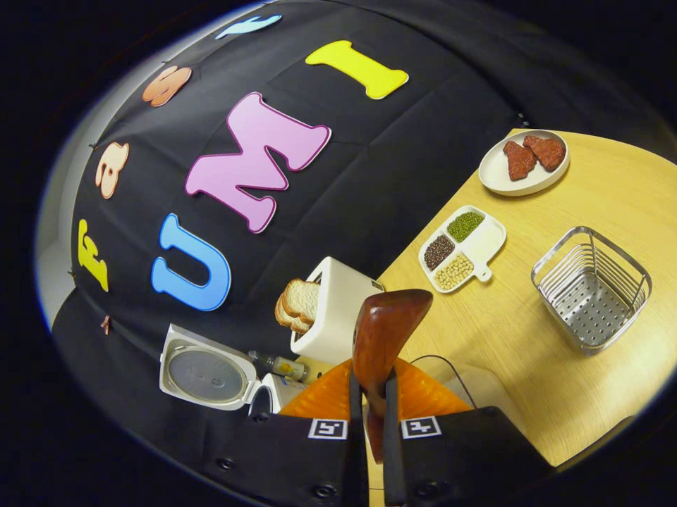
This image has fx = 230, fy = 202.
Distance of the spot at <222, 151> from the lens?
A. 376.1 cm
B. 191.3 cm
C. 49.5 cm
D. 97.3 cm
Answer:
C
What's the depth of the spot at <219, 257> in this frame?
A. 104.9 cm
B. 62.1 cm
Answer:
B
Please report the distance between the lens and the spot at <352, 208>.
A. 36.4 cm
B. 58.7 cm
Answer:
B
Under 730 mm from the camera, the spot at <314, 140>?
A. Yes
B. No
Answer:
A
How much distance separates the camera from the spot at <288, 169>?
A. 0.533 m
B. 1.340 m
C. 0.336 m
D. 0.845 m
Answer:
A
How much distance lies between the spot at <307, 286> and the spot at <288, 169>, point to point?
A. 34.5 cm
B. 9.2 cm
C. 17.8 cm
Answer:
A
